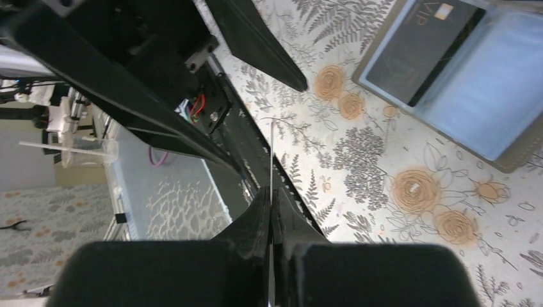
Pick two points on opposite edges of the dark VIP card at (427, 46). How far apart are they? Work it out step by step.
Physical span ≈ 5.2 cm
Opposite edges: (400, 26), (448, 61)
Span in pixels = sqrt((448 - 400)^2 + (61 - 26)^2) = 59 px
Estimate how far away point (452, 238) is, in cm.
22.5
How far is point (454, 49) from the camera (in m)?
0.22
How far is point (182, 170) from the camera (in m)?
0.53
